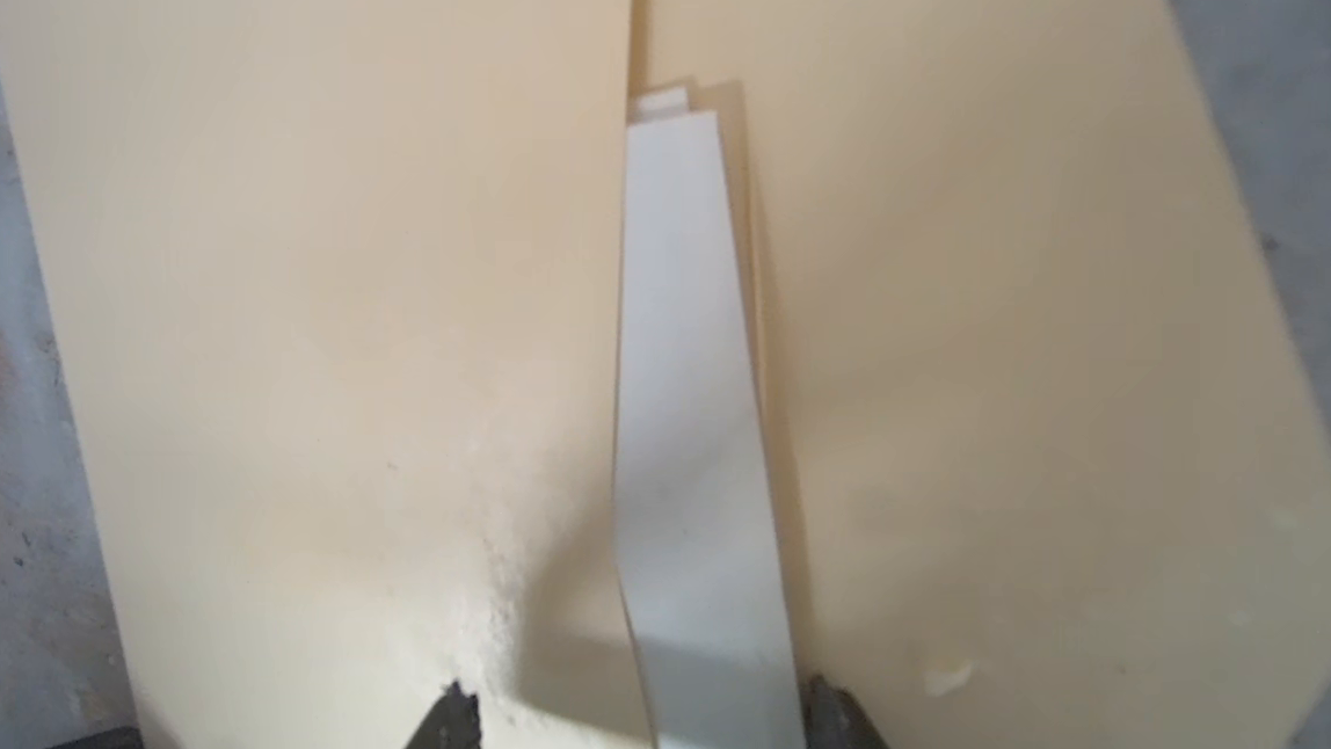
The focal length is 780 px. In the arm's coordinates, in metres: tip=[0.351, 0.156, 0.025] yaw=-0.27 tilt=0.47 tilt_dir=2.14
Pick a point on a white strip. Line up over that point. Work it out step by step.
White strip: pixel (688, 446)
Going straight down, the gripper lands at: (656, 693)
Gap right in the image ~ 0.004 m
Gap up in the image ~ 0.032 m
Image right, in the arm's axes = (cos(yaw), sin(yaw)) = (cos(-0.27), sin(-0.27)) = (0.964, -0.267)
Image up, in the arm's axes = (-sin(yaw), cos(yaw)) = (0.267, 0.964)
Move = gap right * image right + gap up * image up = 0.004 * (0.964, -0.267) + 0.032 * (0.267, 0.964) = (0.012, 0.030) m
Goal = tip + move = (0.351, 0.156) + (0.012, 0.030) = (0.363, 0.186) m
Length of the move = sqrt(0.012**2 + 0.030**2) = 0.032 m
Already lined up (within 0.02 m)? 0.032 >= 0.02, so no
